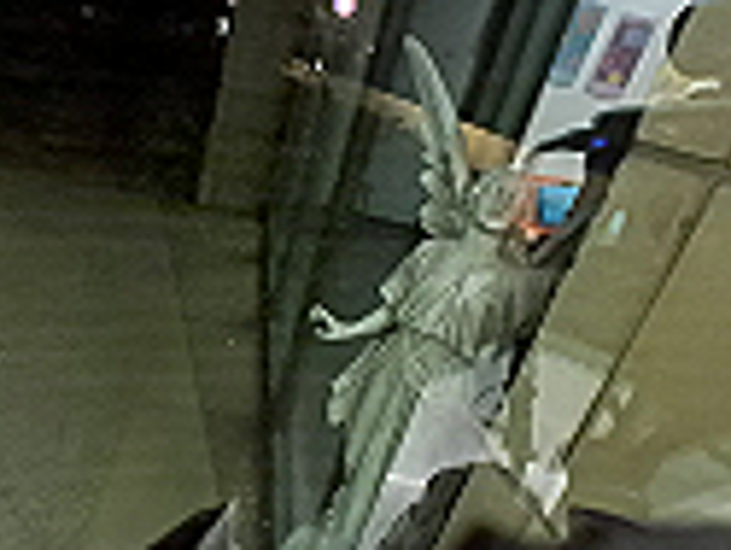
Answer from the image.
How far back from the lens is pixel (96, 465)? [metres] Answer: 1.56 meters
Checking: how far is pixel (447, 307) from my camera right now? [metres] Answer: 0.94 meters
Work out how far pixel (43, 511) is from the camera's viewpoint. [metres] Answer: 1.48 meters
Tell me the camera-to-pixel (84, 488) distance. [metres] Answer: 1.53 meters
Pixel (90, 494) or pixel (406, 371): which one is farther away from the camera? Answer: pixel (90, 494)
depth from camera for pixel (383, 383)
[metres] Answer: 1.03 meters
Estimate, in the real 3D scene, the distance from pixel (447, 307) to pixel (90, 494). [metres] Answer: 1.28 meters
